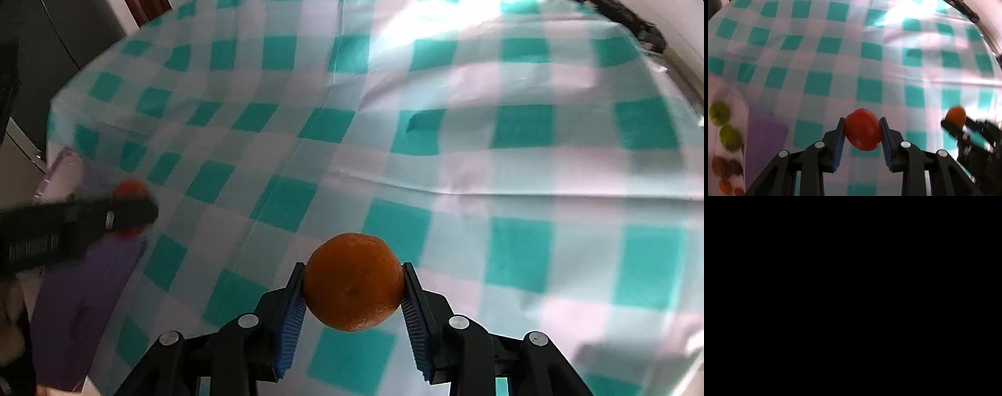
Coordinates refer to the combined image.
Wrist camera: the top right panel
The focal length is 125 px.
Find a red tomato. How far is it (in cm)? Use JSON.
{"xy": [862, 132], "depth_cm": 10.1}
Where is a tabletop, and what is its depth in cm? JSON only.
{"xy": [863, 42], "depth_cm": 32.1}
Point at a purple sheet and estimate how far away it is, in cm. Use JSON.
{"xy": [762, 139], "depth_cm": 18.1}
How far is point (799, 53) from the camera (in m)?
0.278
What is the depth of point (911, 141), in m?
0.238
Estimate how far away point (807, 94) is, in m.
0.242
